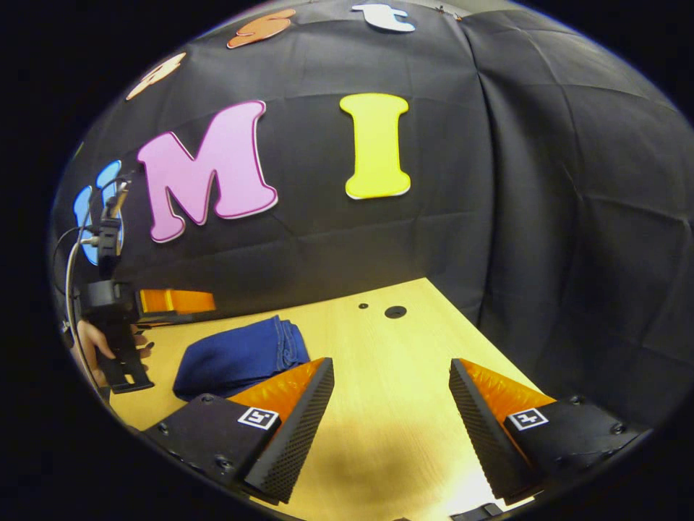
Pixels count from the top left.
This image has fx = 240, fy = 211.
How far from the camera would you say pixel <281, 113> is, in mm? Roughly 421 mm.
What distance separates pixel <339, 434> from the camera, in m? Its depth is about 0.268 m.
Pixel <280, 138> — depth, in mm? About 450 mm.
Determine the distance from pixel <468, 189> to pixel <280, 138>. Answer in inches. About 20.7 in, straight-line.
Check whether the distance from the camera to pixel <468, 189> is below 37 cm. No
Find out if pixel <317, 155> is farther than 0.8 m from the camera No
